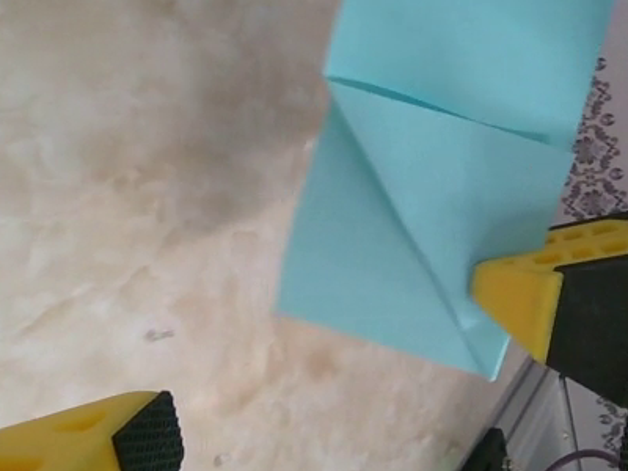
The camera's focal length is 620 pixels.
With 12 in more along my pointing direction, would I still be short of the sheet near (454,85)?
[A] Yes [B] No
=> B
Where is the sheet near (454,85) vertically relative to where my hand is pointing, in the wrist camera image?
=> up 0.4 in
Does reaching the sheet near (454,85) mean moving the hand left or right?
[A] left [B] right
=> B
